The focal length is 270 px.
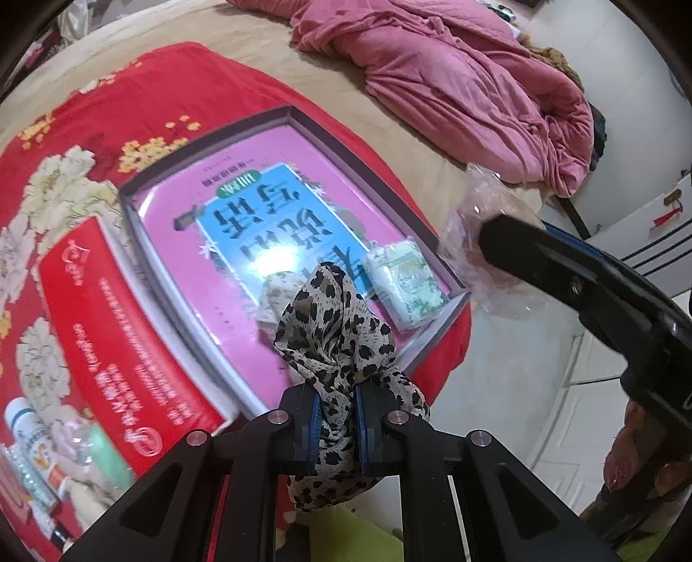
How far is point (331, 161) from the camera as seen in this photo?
28.2cm

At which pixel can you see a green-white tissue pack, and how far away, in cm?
[405,279], 22.7 cm

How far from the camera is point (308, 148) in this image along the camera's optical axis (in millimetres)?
279

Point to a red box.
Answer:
[108,342]

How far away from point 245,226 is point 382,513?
0.877 metres

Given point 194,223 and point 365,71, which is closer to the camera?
point 194,223

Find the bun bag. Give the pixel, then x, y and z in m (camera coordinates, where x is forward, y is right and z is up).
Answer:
(463, 236), at (0.092, 0.046, 0.022)

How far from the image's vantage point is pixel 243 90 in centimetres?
29.1

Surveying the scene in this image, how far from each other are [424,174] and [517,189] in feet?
0.811

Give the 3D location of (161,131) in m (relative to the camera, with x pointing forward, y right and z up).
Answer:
(0.241, -0.235, 0.216)

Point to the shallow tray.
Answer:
(437, 342)

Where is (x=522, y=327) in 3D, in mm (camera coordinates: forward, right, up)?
(960, 785, -135)

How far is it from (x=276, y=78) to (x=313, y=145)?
0.682ft

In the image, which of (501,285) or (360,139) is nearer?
(501,285)

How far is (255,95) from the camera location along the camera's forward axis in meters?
0.294

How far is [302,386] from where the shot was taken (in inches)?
3.72

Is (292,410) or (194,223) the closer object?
(292,410)

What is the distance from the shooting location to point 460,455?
0.209ft

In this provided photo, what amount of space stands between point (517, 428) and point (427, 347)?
1.029 m

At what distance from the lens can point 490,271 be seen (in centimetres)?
8.9

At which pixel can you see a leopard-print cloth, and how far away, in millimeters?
(335, 333), 99 millimeters

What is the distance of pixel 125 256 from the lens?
141 millimetres
